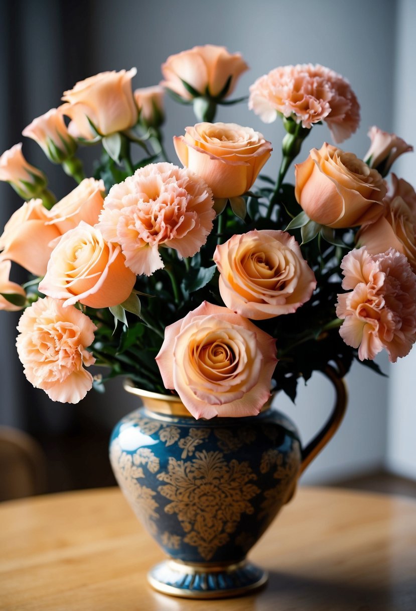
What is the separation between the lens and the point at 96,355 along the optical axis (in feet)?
2.34

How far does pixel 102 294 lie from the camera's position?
579 millimetres

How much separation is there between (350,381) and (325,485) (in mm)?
414

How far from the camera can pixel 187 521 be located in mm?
719

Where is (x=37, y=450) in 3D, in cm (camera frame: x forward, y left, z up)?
(132, 33, -28)

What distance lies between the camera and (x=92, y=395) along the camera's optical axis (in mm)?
2756

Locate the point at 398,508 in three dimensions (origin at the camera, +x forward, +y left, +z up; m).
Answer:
(1.06, -0.29, -0.31)

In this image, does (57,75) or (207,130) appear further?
(57,75)

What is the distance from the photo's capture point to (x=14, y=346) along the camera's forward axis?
2477mm

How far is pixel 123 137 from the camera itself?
759 mm

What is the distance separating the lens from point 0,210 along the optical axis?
94.0 inches

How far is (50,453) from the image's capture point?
268cm

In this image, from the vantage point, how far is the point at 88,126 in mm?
753

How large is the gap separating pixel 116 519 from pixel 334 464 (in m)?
1.79

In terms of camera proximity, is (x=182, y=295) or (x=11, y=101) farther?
(x=11, y=101)

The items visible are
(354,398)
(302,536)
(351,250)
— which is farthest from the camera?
(354,398)

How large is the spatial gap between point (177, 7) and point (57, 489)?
68.3 inches

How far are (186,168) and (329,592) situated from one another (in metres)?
0.50

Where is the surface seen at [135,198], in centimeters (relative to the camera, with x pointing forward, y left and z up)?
(58, 6, 9)

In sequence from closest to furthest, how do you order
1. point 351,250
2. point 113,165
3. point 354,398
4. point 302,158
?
point 351,250
point 113,165
point 302,158
point 354,398

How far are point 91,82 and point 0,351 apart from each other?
6.30 feet

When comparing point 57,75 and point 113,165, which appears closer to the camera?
point 113,165

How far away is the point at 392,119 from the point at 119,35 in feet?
3.49
